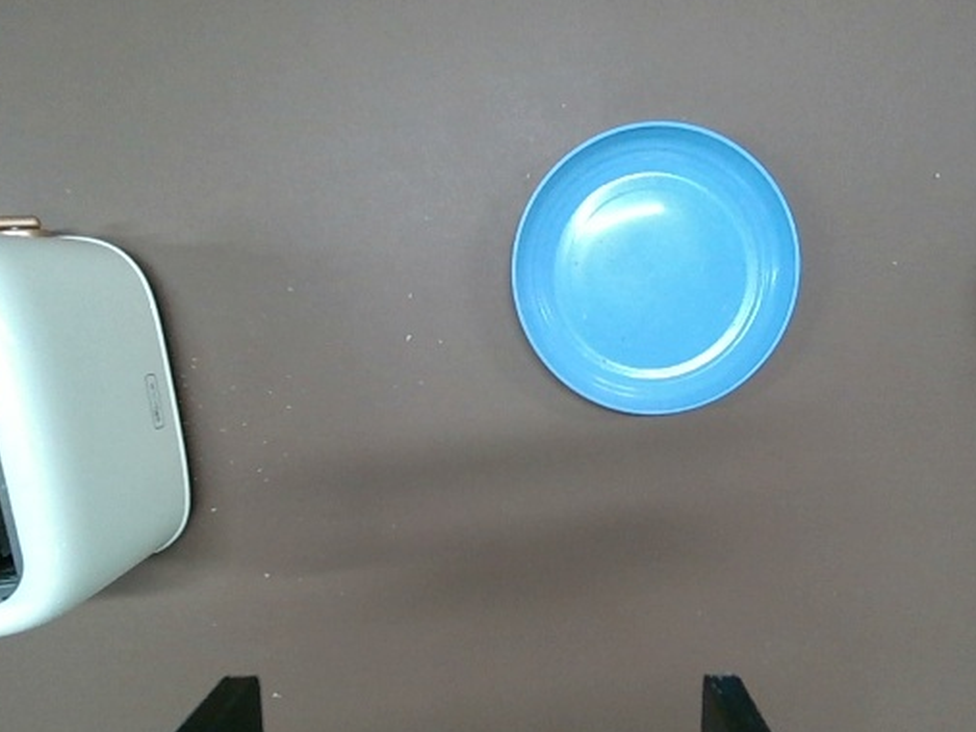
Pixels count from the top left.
Query: The blue plate: how wide?
Result: 0.198 meters
Query: At what distance from the camera does the toaster appear?
Result: 0.395 meters
